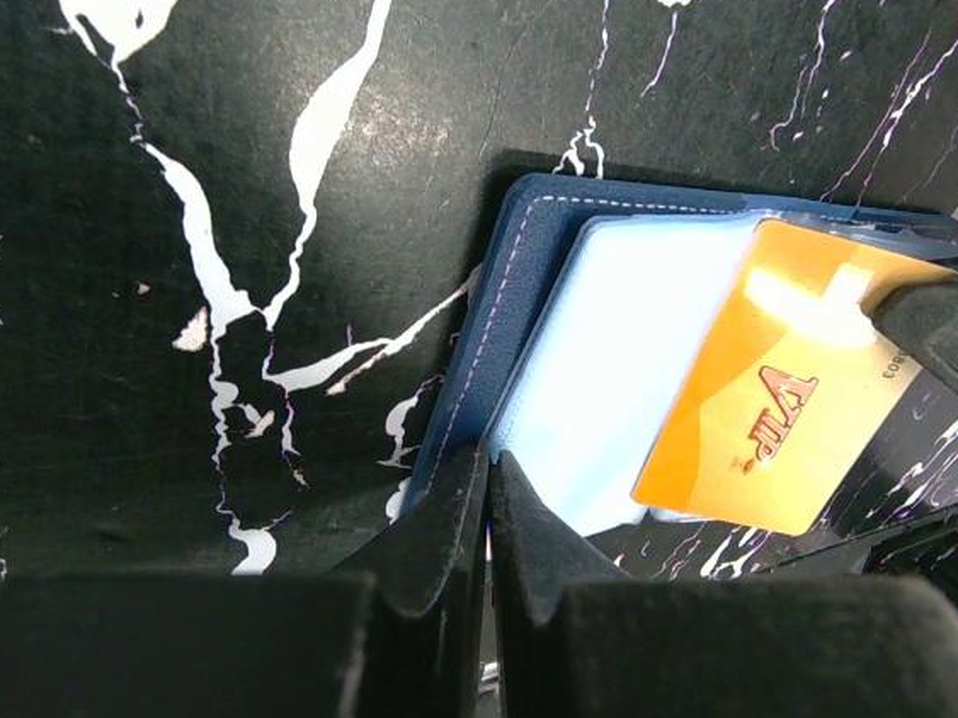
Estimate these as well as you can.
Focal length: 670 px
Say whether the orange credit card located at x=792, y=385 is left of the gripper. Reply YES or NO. NO
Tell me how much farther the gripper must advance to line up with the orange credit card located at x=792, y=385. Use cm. 2.5 cm
